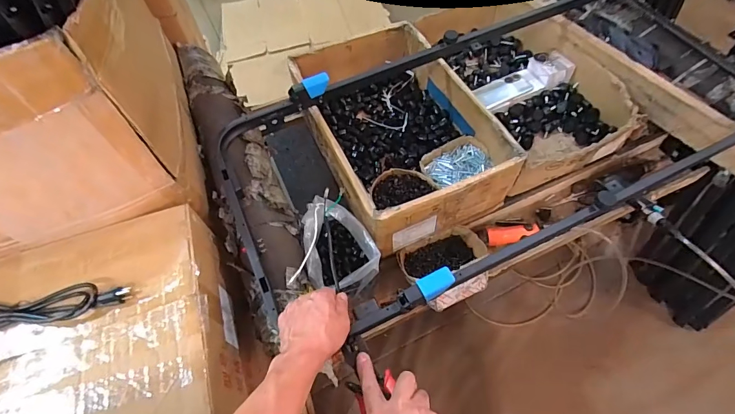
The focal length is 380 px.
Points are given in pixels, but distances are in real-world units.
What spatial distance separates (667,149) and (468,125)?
0.619 m

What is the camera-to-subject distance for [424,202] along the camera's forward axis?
71.9cm

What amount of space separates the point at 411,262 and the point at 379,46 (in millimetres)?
582

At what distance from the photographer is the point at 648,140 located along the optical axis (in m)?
1.042

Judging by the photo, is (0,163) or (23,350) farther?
(23,350)

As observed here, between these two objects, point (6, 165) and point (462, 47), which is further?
point (462, 47)

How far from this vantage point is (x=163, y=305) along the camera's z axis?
1.802ft

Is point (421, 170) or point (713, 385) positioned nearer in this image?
point (421, 170)

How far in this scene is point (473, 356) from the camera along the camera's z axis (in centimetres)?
137.6

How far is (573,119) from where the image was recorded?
39.66 inches

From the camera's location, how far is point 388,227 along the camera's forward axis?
72.5cm

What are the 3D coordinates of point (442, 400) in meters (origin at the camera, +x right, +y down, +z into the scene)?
(0.258, 0.662, 1.309)

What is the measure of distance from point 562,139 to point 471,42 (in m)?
0.358

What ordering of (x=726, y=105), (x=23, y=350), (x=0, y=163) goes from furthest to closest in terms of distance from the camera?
(x=726, y=105) → (x=23, y=350) → (x=0, y=163)

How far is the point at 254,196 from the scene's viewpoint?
72.4cm

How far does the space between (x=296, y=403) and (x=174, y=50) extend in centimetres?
91.2

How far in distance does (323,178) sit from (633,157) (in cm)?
86.5

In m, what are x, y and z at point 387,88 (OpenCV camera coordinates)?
(0.057, -0.332, 1.073)

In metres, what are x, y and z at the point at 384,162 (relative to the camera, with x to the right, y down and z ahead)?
(0.044, -0.113, 0.974)

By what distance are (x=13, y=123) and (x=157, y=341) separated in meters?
0.320

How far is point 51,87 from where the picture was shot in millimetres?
451

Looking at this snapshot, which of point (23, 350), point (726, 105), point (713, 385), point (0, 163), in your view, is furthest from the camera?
point (713, 385)

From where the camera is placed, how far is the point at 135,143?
0.553 meters
